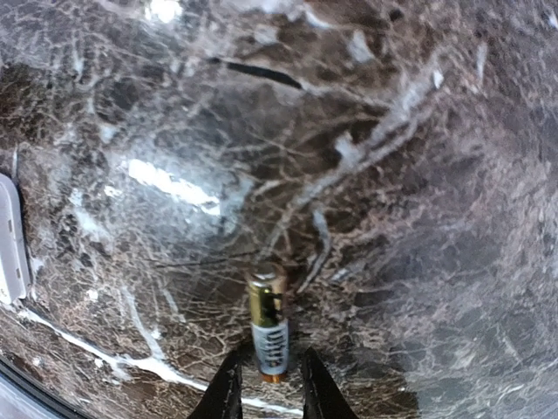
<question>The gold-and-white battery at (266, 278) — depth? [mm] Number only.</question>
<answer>80</answer>
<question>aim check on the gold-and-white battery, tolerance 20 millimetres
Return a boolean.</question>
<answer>False</answer>
